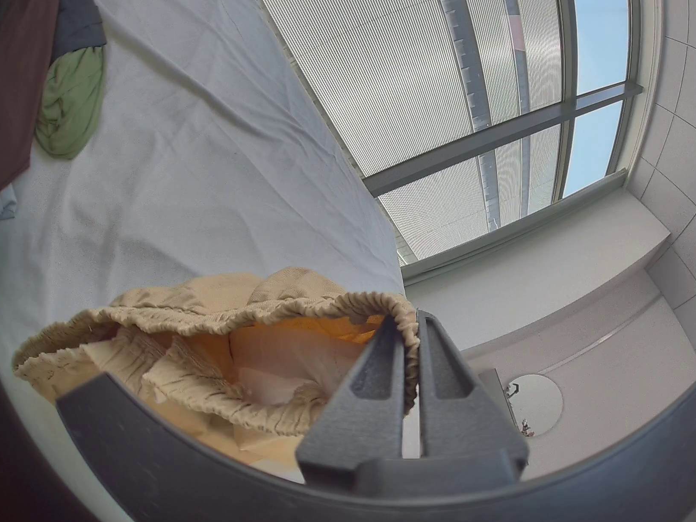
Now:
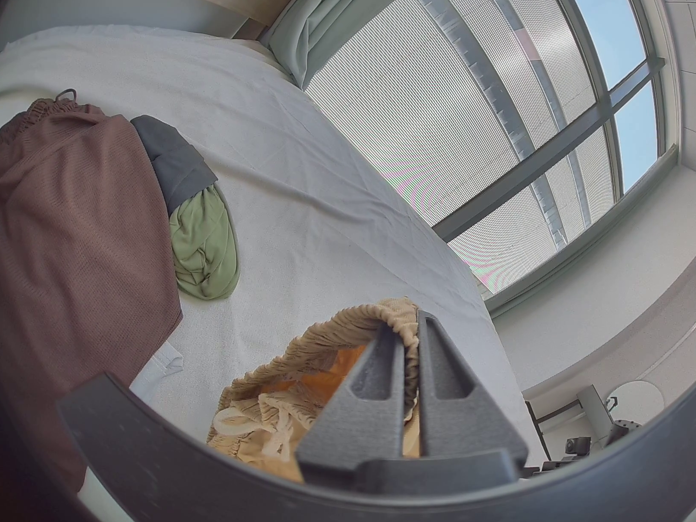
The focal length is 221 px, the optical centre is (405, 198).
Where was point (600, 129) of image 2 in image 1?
[558, 127]
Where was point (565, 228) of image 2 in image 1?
[499, 213]
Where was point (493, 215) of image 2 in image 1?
[428, 179]
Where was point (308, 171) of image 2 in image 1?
[217, 67]
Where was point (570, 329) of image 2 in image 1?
[481, 310]
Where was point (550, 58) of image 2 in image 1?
[533, 43]
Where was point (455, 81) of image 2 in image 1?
[422, 28]
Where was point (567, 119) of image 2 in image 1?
[529, 107]
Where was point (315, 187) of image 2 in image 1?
[219, 85]
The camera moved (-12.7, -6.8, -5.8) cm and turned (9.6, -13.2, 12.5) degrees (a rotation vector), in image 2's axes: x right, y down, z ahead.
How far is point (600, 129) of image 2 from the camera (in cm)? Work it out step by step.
In image 1: (558, 127)
Lens distortion: too large to triangulate
Estimated depth: about 129.7 cm
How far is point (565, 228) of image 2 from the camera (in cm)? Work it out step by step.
In image 1: (499, 213)
Lens distortion: too large to triangulate
Estimated depth: about 169.0 cm
